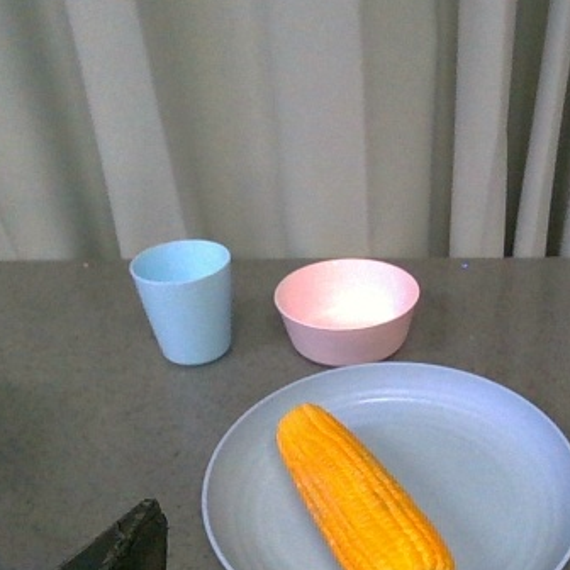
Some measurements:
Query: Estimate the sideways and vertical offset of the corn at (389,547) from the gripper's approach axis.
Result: Go 0.3 in left and 7.0 in down.
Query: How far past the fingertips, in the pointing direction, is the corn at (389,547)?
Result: 6.7 in or so.
